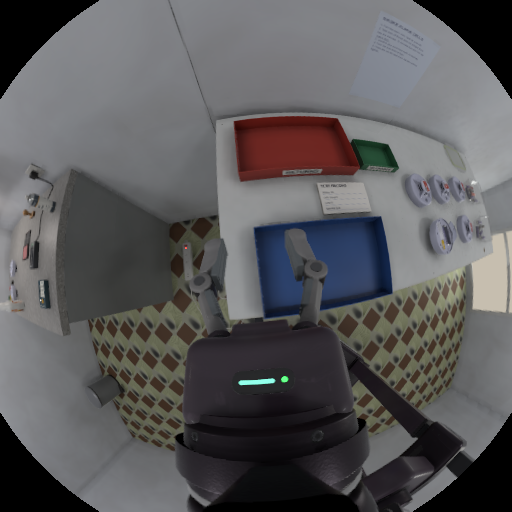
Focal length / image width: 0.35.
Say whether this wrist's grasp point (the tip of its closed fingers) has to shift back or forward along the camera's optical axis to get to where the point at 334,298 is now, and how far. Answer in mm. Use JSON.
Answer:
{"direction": "forward", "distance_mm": 225}

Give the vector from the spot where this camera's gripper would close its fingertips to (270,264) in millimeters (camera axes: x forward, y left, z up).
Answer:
(239, -29, -21)

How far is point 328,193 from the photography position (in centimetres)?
36.4

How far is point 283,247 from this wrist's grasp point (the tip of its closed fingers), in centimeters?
24.8

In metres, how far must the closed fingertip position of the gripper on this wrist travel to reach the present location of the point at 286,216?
0.270

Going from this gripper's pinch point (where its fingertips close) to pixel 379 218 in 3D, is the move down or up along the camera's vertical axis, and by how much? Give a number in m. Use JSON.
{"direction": "up", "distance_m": 0.079}

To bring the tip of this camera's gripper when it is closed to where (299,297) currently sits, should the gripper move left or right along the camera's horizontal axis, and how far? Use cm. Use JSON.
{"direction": "right", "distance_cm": 8.7}

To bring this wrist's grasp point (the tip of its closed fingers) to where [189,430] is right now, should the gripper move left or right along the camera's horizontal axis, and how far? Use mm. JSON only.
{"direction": "left", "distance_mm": 19}

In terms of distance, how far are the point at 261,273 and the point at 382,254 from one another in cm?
27.4

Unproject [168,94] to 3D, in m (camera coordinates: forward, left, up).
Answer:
(0.290, 0.223, 0.411)

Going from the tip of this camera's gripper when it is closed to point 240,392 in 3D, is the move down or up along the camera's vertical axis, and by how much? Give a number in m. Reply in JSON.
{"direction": "down", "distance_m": 0.044}

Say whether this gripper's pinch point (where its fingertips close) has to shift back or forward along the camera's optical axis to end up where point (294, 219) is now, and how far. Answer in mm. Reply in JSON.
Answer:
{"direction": "forward", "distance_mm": 249}

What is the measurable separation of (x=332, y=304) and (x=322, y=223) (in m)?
0.166

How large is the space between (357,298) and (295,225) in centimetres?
20.7

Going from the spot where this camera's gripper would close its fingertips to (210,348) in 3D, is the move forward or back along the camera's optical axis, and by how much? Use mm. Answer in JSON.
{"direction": "back", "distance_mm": 65}

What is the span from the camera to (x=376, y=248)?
35.0cm

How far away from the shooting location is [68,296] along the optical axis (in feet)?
1.234

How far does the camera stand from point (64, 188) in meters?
0.366

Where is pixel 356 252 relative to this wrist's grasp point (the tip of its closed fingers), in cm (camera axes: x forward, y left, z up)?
(23.2, -21.9, 0.4)

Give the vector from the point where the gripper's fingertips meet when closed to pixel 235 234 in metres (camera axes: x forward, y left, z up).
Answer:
(0.252, 0.043, 0.041)
